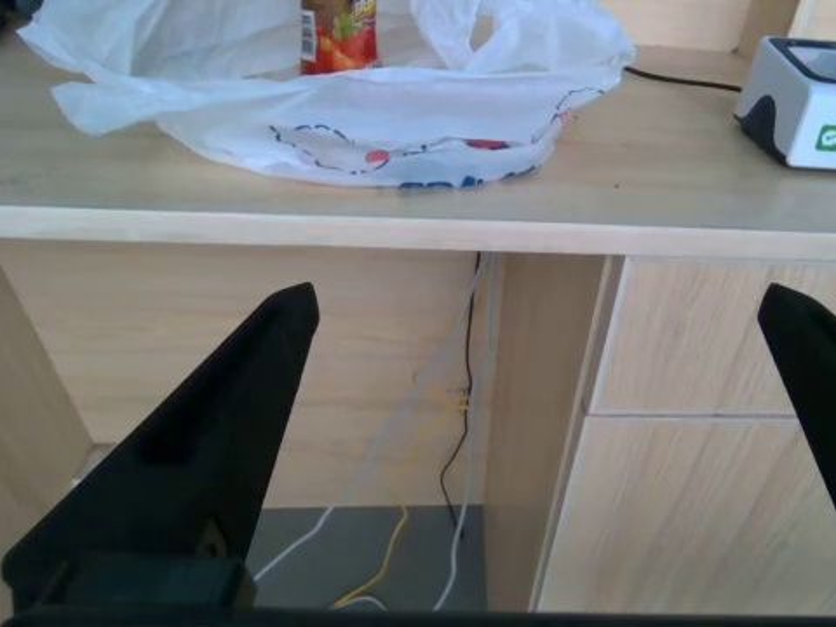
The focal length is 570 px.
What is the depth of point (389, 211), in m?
0.314
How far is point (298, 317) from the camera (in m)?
0.117
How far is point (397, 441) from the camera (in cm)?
106.8
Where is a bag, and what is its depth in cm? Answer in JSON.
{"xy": [345, 105], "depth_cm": 30.8}
